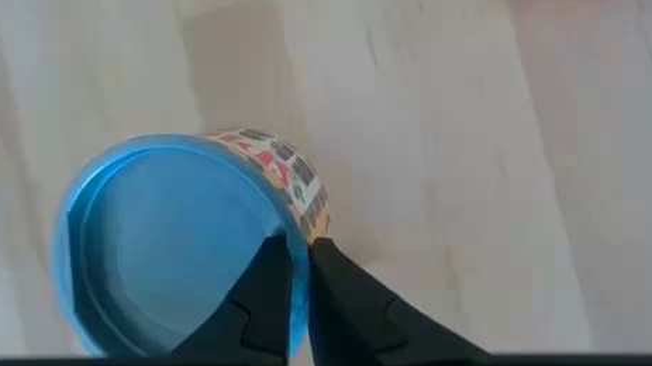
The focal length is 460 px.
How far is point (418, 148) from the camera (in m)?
0.195
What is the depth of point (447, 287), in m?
0.194
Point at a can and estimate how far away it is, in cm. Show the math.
Position in the image: (175, 204)
Edges: (52, 245), (312, 239)
Span in the image = √((312 − 52)² + (245 − 239)²) = 260 px
True span ≈ 6.3 cm
Distance from the camera = focal length × true span ÷ span in the image = 460 × 6.3 ÷ 260 = 11.1 cm
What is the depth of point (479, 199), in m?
0.191
